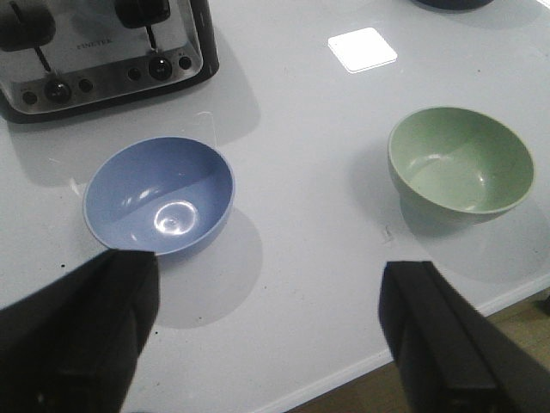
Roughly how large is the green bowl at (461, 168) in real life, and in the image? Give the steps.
Real size ≈ 13.2 cm
Edges: (389, 165), (533, 165)
Apparent size = 533 - 389 = 144 px
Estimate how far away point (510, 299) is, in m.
0.376
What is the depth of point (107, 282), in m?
0.094
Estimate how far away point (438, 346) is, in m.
0.078
